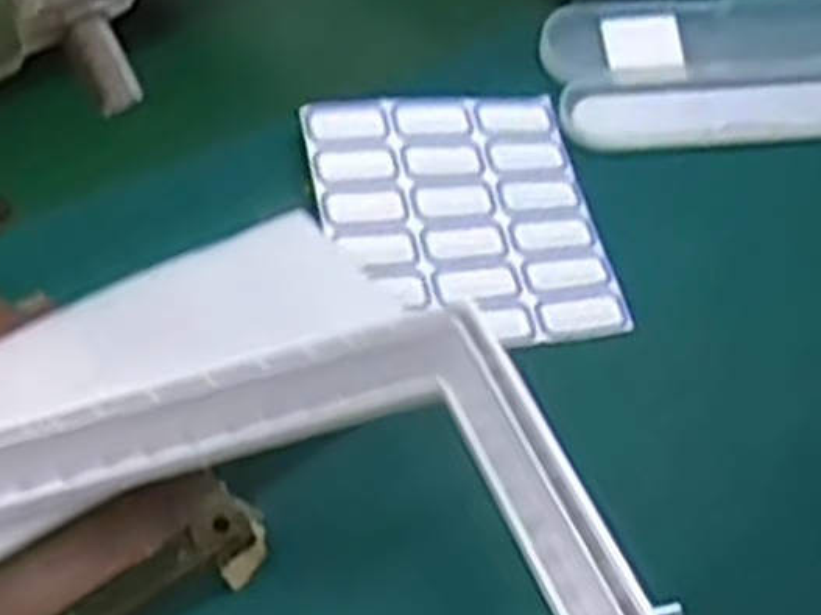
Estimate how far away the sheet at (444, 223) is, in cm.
59.3
